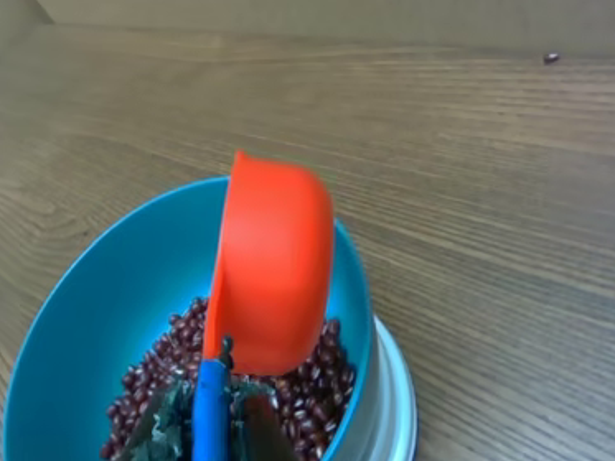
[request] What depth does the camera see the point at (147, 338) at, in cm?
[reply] 28.8
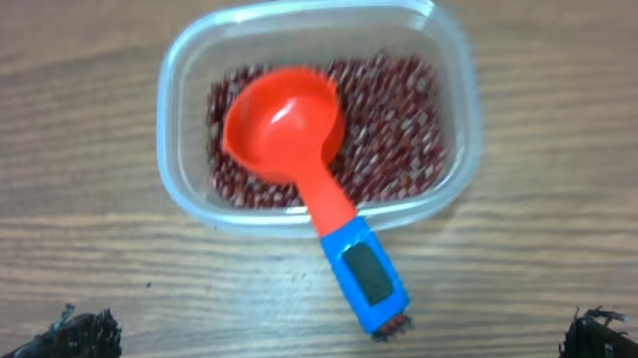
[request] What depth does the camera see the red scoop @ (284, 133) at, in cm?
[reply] 26.4
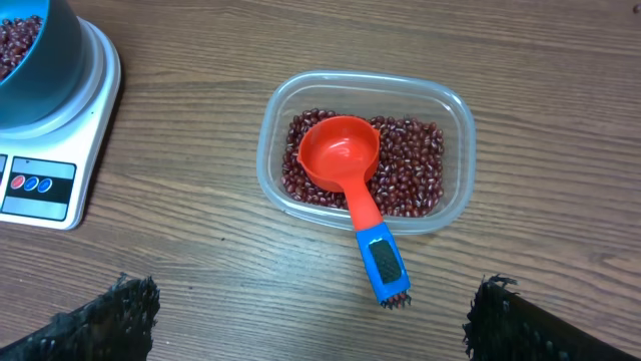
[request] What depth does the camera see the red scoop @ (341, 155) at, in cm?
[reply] 27.9
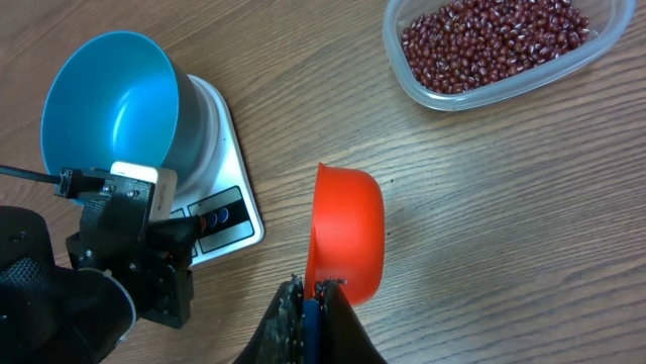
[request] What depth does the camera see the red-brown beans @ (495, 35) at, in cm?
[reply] 26.2
